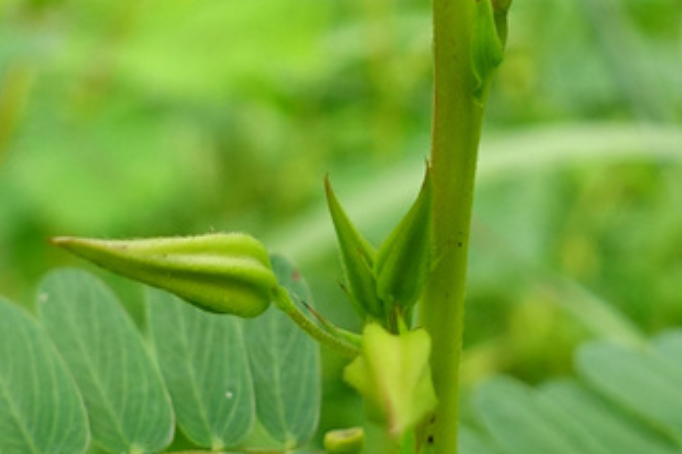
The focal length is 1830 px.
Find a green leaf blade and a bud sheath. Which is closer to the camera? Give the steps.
Green leaf blade: at (285, 371), depth ≈ 11.3 cm
Bud sheath: at (191, 268), depth ≈ 9.2 cm
Depths: 9.2 < 11.3
Closer to the camera: bud sheath
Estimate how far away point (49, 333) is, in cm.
11.5
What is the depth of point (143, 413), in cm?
11.0
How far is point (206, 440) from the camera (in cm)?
10.9
